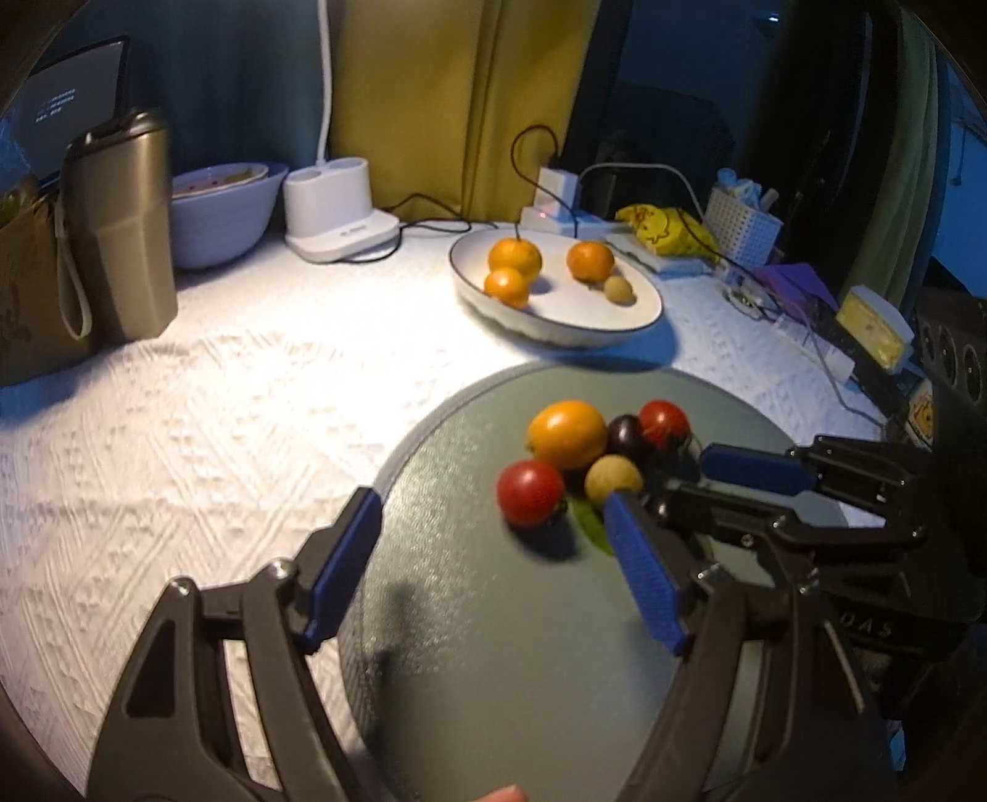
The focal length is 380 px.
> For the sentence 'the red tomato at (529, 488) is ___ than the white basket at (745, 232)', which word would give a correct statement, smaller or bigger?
smaller
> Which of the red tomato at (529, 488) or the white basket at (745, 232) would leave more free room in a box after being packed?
the red tomato
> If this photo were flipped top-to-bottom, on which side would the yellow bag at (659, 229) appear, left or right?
right
